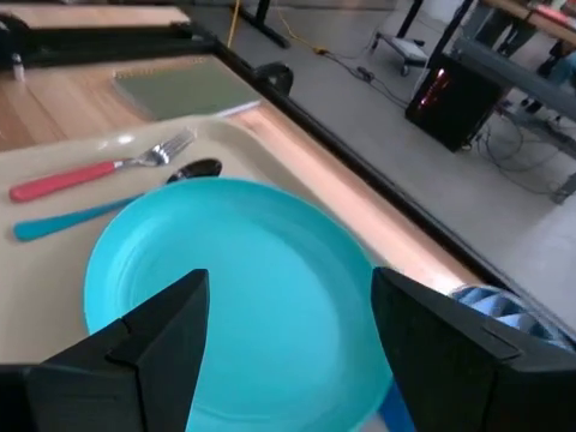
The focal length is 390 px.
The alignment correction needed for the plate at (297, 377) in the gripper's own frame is 19 millimeters to the right and 167 millimeters down.
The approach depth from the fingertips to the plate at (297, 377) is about 145 millimeters.
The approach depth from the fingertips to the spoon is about 209 millimeters.
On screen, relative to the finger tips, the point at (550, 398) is lower.
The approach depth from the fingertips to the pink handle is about 242 millimeters.
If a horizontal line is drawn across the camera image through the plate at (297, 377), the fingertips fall above it.
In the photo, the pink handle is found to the left of the gripper.
